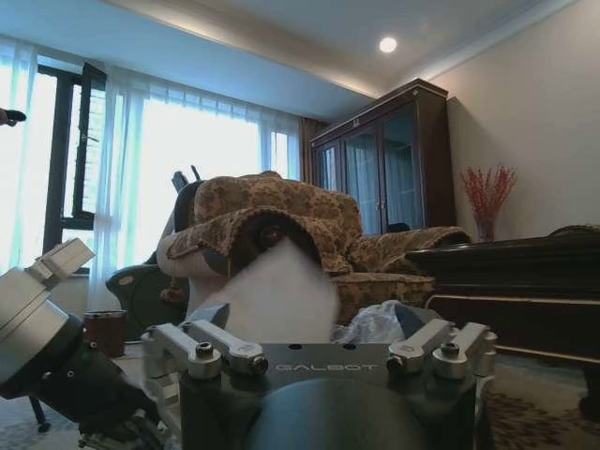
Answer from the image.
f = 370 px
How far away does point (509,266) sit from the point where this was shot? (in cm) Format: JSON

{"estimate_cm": 67.7}

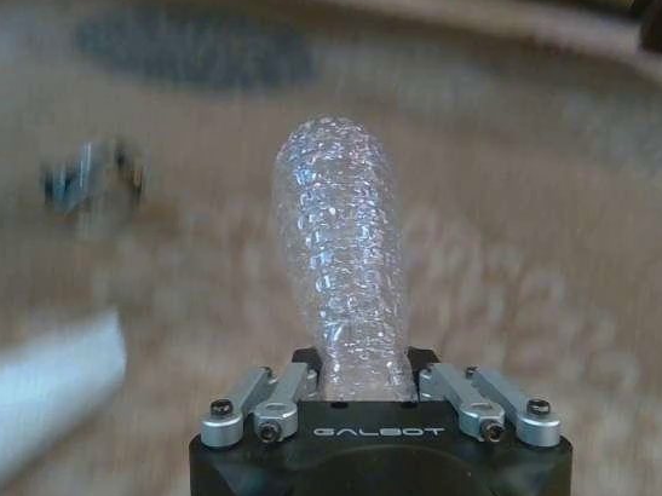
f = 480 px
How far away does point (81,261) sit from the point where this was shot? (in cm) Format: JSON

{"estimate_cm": 37.0}

